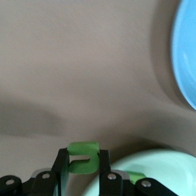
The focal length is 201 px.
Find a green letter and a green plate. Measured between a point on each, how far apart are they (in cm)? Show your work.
Green letter: pixel (83, 148), depth ≈ 15.8 cm
Green plate: pixel (172, 177), depth ≈ 27.2 cm
Difference across the image ≈ 13.5 cm
Depth difference = 27.2 - 15.8 = 11.4 cm
Straight-line distance = √(difference across the image² + depth difference²) = √(13.5² + 11.4²) = 17.7 cm
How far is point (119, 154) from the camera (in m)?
0.246
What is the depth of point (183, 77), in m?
0.226
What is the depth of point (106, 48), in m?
0.198
